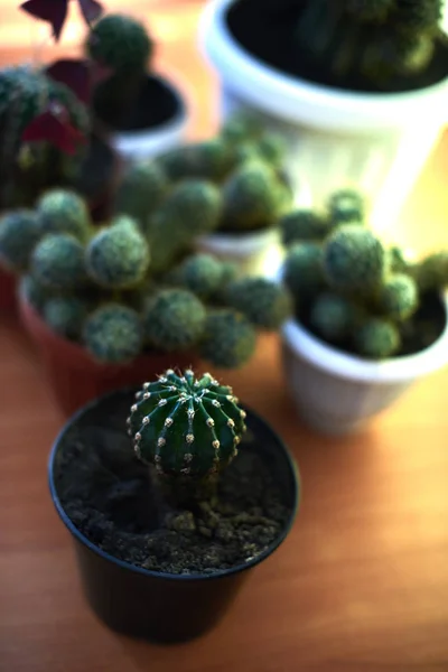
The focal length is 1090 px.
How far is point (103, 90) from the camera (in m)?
0.562
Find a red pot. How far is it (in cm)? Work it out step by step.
Pixel: (87, 371)
Edge pixels: (40, 353), (193, 364)
Size in the image = sqrt((193 - 40)^2 + (364 - 353)^2) = 153 px
True size ≈ 6.8 cm
Distance = focal length * true size / size in the image = 1090 * 6.8 / 153 = 48.4 cm
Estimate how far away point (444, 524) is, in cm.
50.1
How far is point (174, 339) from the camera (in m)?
0.449
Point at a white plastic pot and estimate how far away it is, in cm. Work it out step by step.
Pixel: (156, 133)
Edge pixels: (123, 159), (185, 105)
Size in the image = sqrt((185 - 123)^2 + (159 - 105)^2) = 82 px
True size ≈ 4.6 cm
Distance = focal length * true size / size in the image = 1090 * 4.6 / 82 = 61.1 cm
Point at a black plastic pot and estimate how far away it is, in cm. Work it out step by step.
Pixel: (151, 588)
Edge pixels: (127, 633), (245, 409)
Size in the image = sqrt((245 - 127)^2 + (633 - 409)^2) = 253 px
True size ≈ 9.7 cm
Distance = focal length * true size / size in the image = 1090 * 9.7 / 253 = 41.8 cm
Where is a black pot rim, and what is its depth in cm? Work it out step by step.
Pixel: (159, 572)
Edge pixels: (47, 476), (291, 525)
Size in the image = sqrt((291 - 47)^2 + (525 - 476)^2) = 249 px
True size ≈ 8.8 cm
Distance = focal length * true size / size in the image = 1090 * 8.8 / 249 = 38.5 cm
